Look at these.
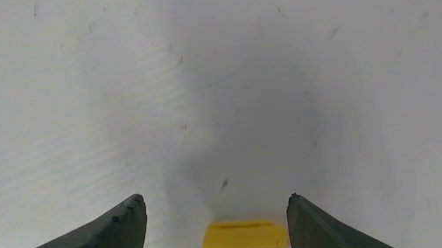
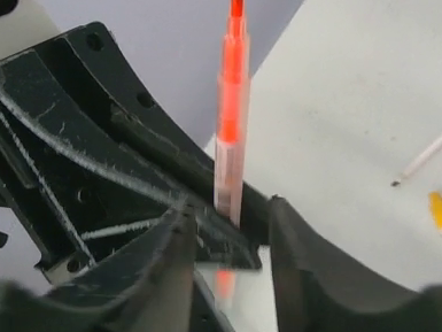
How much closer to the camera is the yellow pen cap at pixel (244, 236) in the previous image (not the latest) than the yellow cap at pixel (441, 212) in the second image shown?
20.6 centimeters
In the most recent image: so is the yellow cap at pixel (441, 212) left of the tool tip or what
no
